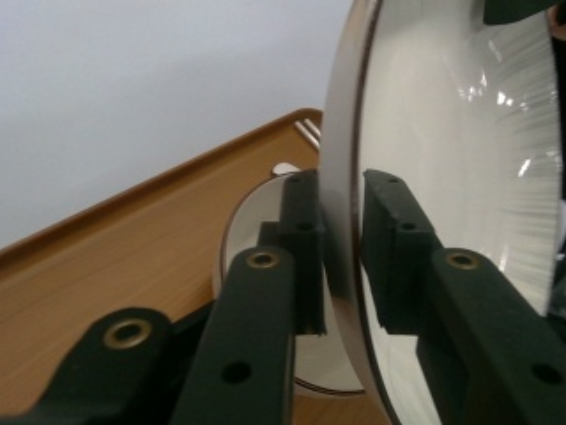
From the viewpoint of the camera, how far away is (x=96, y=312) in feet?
0.658

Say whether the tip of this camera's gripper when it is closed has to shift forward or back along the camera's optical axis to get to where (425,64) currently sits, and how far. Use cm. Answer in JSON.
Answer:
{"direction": "forward", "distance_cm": 4.7}

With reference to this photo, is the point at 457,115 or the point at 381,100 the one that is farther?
the point at 457,115

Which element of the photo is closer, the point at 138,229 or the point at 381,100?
the point at 381,100

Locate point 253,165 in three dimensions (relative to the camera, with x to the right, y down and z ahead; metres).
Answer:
(-0.021, -0.035, 0.286)

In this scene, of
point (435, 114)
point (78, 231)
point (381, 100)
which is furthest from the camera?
point (78, 231)

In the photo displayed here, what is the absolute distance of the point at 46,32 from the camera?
0.279 meters

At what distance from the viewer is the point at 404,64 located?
0.142 metres

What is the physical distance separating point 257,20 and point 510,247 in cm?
32.2

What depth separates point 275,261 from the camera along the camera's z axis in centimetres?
7.4

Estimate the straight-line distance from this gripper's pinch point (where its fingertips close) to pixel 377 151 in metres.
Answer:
0.042

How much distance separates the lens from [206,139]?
0.286m

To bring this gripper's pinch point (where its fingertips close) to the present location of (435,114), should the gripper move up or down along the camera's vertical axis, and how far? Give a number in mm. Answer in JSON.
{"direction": "up", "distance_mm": 39}

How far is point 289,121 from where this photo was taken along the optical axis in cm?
31.6

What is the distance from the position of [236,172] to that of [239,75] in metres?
0.108

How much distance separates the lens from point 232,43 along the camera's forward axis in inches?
13.91

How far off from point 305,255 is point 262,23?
1.196 feet

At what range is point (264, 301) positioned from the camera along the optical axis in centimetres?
6.3

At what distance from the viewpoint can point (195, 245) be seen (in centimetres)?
23.8

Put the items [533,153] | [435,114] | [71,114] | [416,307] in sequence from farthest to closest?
[71,114] → [533,153] → [435,114] → [416,307]

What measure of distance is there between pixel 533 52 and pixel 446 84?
0.190 ft

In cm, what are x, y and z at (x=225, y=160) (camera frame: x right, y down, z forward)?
(-4.0, -3.7, 27.8)

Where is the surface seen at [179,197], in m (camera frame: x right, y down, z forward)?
(-0.065, -0.010, 0.251)

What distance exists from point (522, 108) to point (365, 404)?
0.617ft

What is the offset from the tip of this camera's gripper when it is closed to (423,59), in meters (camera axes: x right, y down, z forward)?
(0.044, -0.058, 0.045)

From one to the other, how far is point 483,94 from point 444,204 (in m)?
0.057

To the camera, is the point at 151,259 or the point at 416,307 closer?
the point at 416,307
